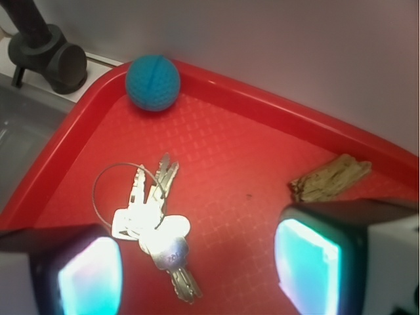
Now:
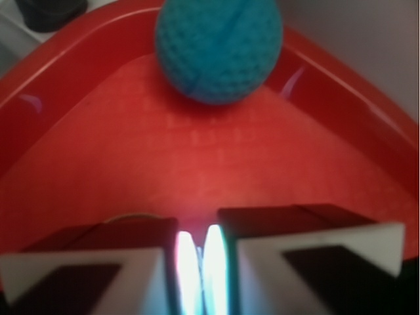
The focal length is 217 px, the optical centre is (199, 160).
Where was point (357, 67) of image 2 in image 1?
[226, 74]
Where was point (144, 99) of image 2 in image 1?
[128, 116]
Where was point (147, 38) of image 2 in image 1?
[123, 87]
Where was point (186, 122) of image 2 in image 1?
[150, 122]
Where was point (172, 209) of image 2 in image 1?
[150, 160]
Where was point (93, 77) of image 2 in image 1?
[102, 112]
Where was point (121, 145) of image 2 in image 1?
[122, 139]
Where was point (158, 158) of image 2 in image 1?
[140, 141]
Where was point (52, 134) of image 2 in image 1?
[89, 142]
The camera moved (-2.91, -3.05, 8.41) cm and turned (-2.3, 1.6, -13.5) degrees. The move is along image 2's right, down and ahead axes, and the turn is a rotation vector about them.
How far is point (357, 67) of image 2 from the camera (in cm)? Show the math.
Match in image 1: (226, 74)
Lens distortion: too large to triangulate
Estimated depth: about 7.7 cm
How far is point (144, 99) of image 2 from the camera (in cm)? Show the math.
Match in image 1: (128, 116)
Lens distortion: small
Corrected for the turn = (128, 116) rotated by (2.3, -1.6, 13.5) degrees = (134, 90)
Parallax in x = 134 - 144 = -10 px
Pixels from centre = 134 - 199 = -65 px
Depth = (focal length * move right - pixels from centre * move ahead) / parallax = (217 * (-2.91) - (-65) * 8.41) / (-10) = (-631.47 - (-546.65)) / (-10) = -84.82 / (-10) = 8.5 cm
